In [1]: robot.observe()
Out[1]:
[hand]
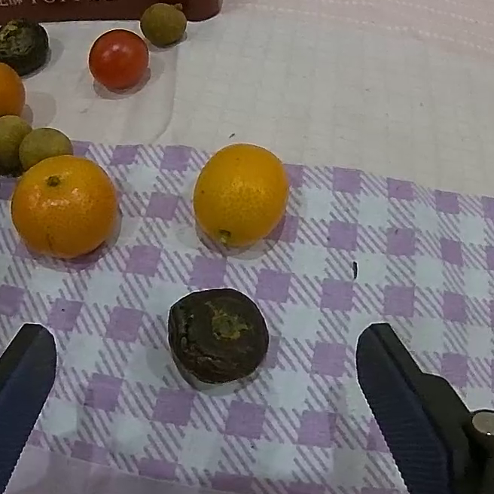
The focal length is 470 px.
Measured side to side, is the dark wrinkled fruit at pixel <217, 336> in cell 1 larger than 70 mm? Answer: No.
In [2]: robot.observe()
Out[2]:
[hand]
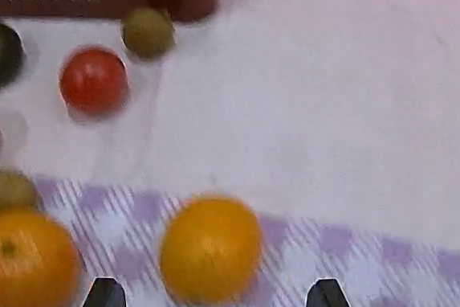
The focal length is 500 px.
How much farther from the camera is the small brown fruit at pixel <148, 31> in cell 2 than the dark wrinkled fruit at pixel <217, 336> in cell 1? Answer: 88 mm.
